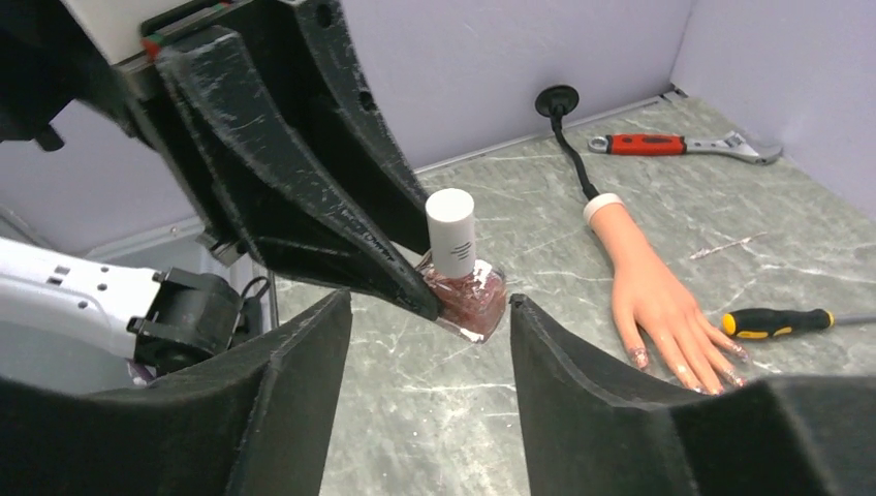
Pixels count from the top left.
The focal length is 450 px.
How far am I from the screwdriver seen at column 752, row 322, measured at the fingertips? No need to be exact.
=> The fingertips are 42cm from the screwdriver seen at column 752, row 322.
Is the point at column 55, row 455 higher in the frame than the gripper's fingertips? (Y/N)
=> N.
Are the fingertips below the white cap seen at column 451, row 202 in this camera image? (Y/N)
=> Y.
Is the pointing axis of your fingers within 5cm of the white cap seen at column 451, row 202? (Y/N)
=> Y
